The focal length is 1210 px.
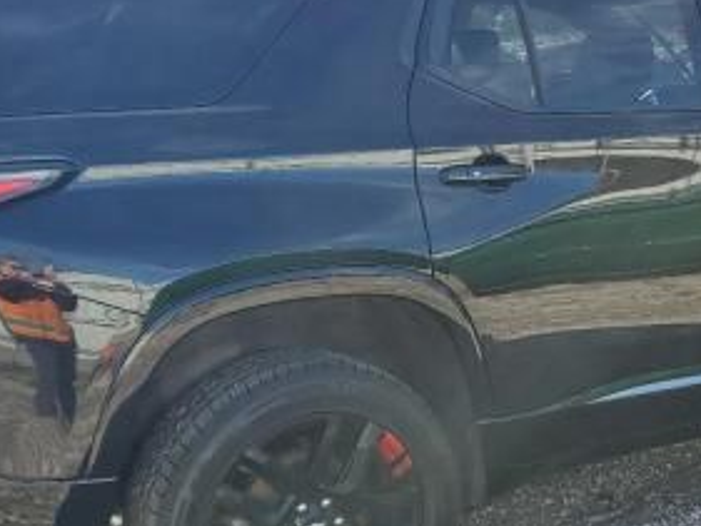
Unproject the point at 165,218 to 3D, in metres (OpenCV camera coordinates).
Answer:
(-0.41, -0.10, 2.73)

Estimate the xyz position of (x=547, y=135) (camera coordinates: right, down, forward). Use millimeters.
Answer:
(516, -332, 3144)

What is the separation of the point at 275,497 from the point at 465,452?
561 mm

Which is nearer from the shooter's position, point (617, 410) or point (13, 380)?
point (13, 380)

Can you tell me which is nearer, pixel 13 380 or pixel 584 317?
pixel 13 380

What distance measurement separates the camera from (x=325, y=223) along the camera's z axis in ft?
9.44

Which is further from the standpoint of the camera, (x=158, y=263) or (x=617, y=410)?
(x=617, y=410)

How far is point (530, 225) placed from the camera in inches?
122

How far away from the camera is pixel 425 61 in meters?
3.09

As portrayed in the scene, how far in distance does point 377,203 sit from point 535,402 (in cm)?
73

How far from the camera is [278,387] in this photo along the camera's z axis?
9.31 feet

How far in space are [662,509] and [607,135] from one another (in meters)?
1.34

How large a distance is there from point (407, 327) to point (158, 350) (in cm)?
68

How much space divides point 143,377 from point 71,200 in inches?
16.6

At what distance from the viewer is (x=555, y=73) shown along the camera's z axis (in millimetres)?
3233

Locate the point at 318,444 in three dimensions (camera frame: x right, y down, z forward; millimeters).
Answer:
(-79, 447, 2947)

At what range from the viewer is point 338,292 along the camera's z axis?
114 inches

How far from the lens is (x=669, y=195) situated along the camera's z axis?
3.31 metres

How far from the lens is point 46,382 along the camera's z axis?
2682 millimetres

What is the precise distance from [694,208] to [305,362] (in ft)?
4.05

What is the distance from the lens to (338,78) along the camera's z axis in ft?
9.83
